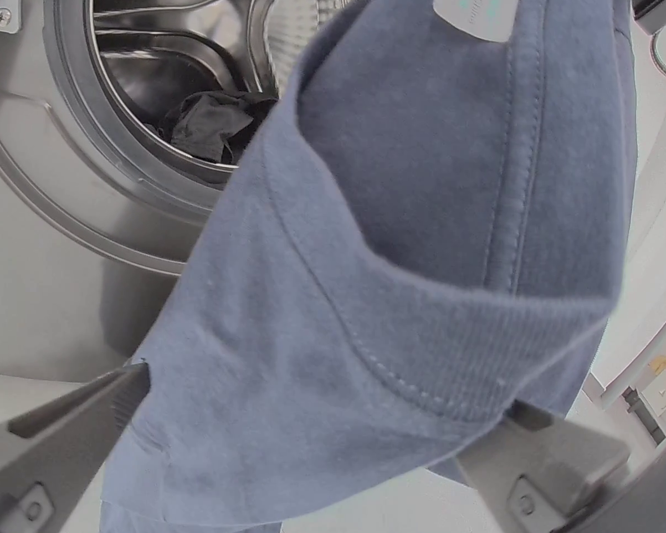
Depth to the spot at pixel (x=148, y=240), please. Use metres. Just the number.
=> 0.206
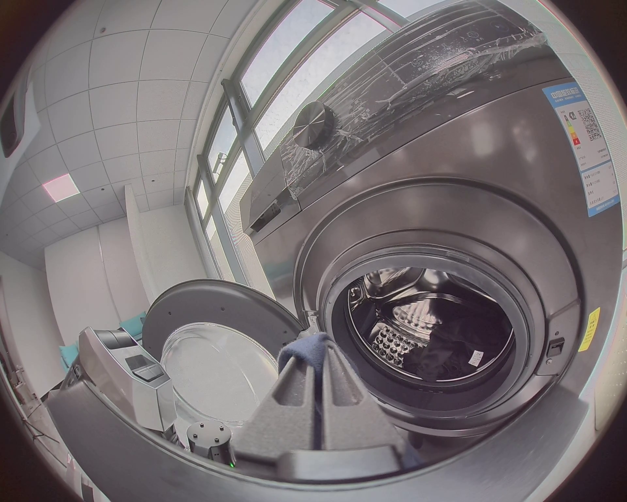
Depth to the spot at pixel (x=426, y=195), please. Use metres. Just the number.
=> 0.137
